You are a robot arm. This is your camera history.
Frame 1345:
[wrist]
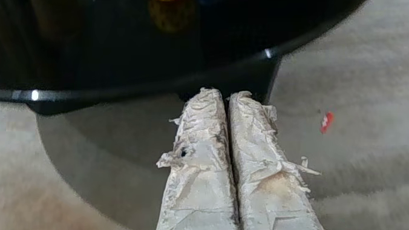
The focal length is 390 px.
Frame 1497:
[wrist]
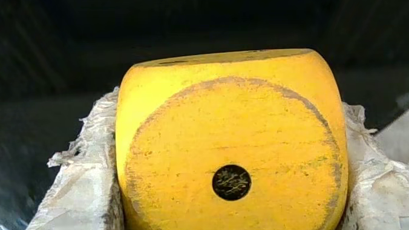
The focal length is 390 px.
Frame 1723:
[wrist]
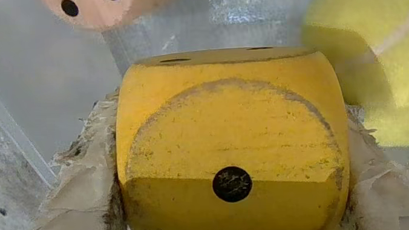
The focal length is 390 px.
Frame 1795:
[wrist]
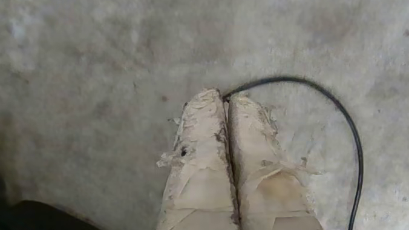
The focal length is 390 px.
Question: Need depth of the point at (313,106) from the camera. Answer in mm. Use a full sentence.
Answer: The camera sees the point at (313,106) at a depth of 485 mm.

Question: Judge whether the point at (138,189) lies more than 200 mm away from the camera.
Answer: yes

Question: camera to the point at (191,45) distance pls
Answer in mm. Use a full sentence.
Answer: The point at (191,45) has a depth from the camera of 470 mm.

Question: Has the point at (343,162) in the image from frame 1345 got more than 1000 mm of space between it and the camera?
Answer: no

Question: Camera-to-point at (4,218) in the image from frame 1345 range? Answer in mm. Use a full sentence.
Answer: Relative to the camera, the point at (4,218) in the image from frame 1345 sits at a depth of 774 mm.

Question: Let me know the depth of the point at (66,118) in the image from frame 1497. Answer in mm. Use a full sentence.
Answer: Along the camera's viewing axis, the point at (66,118) in the image from frame 1497 is 278 mm out.

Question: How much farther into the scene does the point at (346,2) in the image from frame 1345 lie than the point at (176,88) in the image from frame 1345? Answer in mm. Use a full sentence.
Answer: The depth of the point at (346,2) in the image from frame 1345 exceeds that of the point at (176,88) in the image from frame 1345 by 82 mm.

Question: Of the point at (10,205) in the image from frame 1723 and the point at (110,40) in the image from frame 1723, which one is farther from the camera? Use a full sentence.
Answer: Of the pair the point at (110,40) in the image from frame 1723 and the point at (10,205) in the image from frame 1723, the one farther out is the point at (10,205) in the image from frame 1723.

